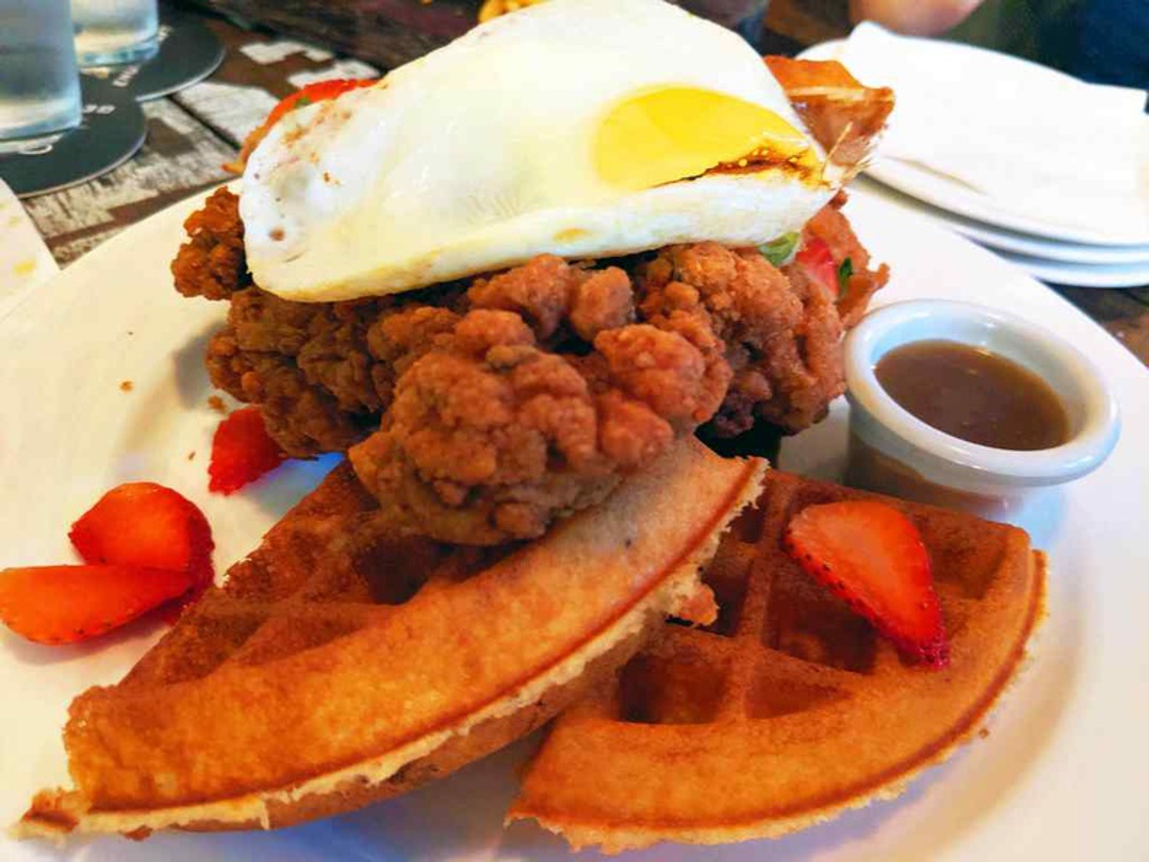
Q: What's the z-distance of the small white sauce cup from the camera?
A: 26.0 centimeters
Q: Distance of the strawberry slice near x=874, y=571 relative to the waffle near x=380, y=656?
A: 9.1 centimeters
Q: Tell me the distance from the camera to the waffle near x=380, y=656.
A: 20.5 centimeters
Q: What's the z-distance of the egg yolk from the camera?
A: 24.1 centimeters
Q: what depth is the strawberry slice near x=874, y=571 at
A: 23.2 centimeters
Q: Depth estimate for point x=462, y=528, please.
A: 20.5 centimeters
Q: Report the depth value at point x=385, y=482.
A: 20.9 centimeters
